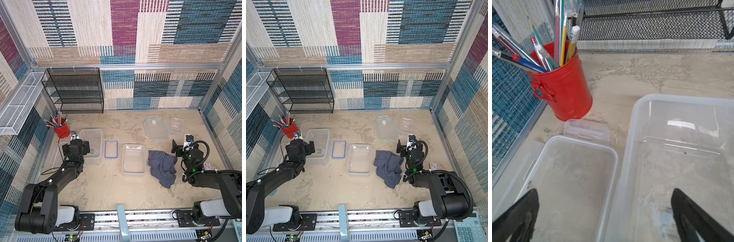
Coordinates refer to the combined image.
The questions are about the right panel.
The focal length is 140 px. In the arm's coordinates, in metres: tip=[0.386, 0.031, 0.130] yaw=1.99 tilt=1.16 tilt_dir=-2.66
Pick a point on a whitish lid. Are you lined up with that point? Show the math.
Whitish lid: at (573, 184)
Going straight down, the gripper lands at: (617, 213)
Gap right in the image ≈ -0.067 m
Gap up in the image ≈ 0.038 m
Image right, in the arm's axes = (cos(yaw), sin(yaw)) = (cos(1.99), sin(1.99)) = (-0.407, 0.913)
Image up, in the arm's axes = (-sin(yaw), cos(yaw)) = (-0.913, -0.407)
Move = gap right × image right + gap up × image up = -0.067 × (-0.407, 0.913) + 0.038 × (-0.913, -0.407) = (-0.007, -0.077) m
New position = tip + move = (0.386, 0.031) + (-0.007, -0.077) = (0.379, -0.046) m
Distance to move = √((-0.007)² + (-0.077)²) = 0.077 m
Lined up (within 0.02 m)? 0.077 ≥ 0.02, so no
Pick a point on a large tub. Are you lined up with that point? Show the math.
Large tub: at (711, 168)
Going straight down, the gripper lands at: (617, 213)
Gap right in the image ≈ 0.138 m
Gap up in the image ≈ 0.048 m
Image right, in the arm's axes = (cos(yaw), sin(yaw)) = (cos(1.99), sin(1.99)) = (-0.407, 0.913)
Image up, in the arm's axes = (-sin(yaw), cos(yaw)) = (-0.913, -0.407)
Move = gap right × image right + gap up × image up = 0.138 × (-0.407, 0.913) + 0.048 × (-0.913, -0.407) = (-0.100, 0.106) m
New position = tip + move = (0.386, 0.031) + (-0.100, 0.106) = (0.286, 0.137) m
Distance to move = √((-0.100)² + 0.106²) = 0.146 m
Lined up (within 0.02 m)? 0.146 ≥ 0.02, so no
